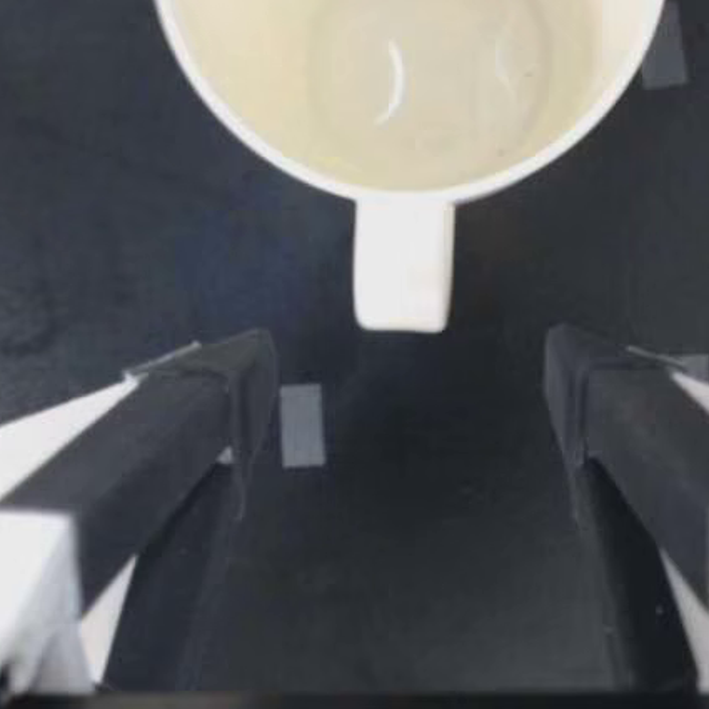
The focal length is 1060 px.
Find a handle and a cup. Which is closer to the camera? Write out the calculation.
Handle: pixel (406, 234), depth ≈ 17.7 cm
Cup: pixel (409, 77), depth ≈ 24.5 cm
Comparison: 17.7 < 24.5
Closer to the camera: handle
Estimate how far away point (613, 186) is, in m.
0.245
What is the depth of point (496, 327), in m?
0.247
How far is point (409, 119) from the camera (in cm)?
24.5
